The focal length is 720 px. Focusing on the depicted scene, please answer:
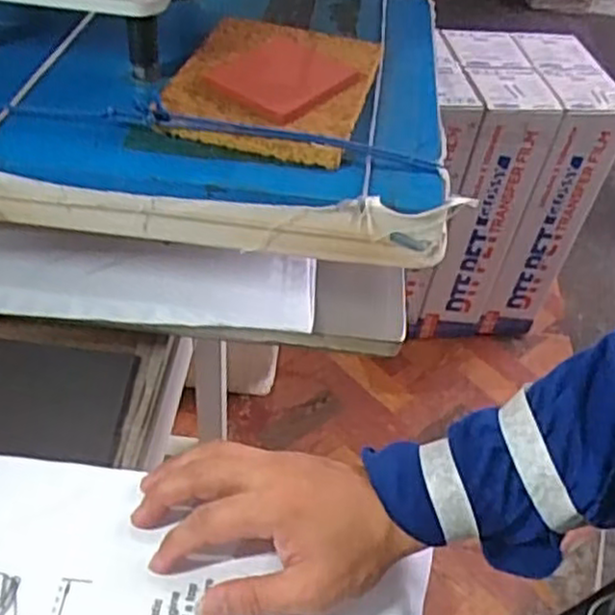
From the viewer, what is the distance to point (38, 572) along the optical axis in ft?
1.345

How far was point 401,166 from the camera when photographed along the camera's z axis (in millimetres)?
505

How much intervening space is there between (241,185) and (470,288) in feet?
4.405

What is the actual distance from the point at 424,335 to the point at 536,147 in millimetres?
602

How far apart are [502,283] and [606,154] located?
15.67 inches

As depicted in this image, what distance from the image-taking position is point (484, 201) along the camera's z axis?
1.544 meters

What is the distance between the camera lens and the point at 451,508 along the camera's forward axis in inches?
15.72

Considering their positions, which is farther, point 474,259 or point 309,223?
point 474,259

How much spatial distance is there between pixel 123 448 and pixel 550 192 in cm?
123.7

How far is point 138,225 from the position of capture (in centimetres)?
50.4

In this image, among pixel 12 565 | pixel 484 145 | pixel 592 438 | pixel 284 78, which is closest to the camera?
pixel 592 438

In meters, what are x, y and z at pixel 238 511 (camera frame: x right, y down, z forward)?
(-0.038, 0.113, 0.398)

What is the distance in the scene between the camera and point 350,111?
0.539 m

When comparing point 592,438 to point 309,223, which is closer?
point 592,438

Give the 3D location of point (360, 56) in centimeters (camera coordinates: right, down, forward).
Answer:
(4.4, -20.7, 58.9)

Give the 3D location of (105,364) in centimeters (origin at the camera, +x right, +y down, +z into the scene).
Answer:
(-18.2, 5.1, 64.5)

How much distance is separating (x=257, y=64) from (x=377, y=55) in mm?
103

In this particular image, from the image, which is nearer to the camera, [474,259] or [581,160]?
[581,160]

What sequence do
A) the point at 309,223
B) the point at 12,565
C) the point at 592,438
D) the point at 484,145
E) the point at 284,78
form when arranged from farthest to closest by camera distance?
the point at 484,145
the point at 284,78
the point at 309,223
the point at 12,565
the point at 592,438

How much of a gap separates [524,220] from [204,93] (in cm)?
121.8

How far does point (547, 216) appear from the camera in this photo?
1.603m

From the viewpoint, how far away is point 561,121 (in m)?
1.401

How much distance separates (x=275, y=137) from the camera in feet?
1.633
